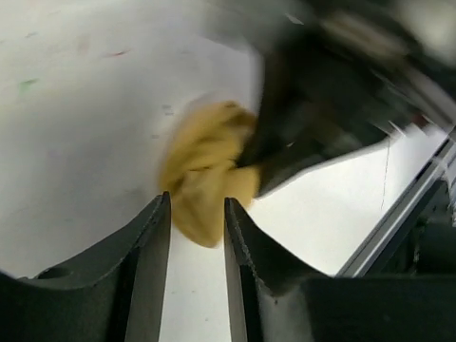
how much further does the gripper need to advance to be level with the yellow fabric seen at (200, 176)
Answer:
0.032m
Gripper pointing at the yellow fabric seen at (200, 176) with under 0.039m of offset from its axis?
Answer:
yes
